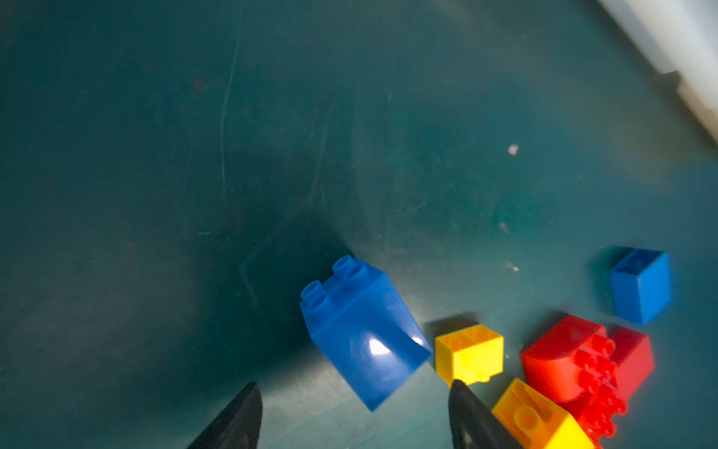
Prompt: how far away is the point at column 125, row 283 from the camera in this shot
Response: 3 inches.

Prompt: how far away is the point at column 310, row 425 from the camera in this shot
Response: 5 inches.

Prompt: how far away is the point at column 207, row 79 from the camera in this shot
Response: 3 inches.

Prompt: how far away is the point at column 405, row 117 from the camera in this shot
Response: 4 inches.

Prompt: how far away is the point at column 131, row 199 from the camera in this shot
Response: 3 inches.

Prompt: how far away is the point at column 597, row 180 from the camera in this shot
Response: 6 inches.

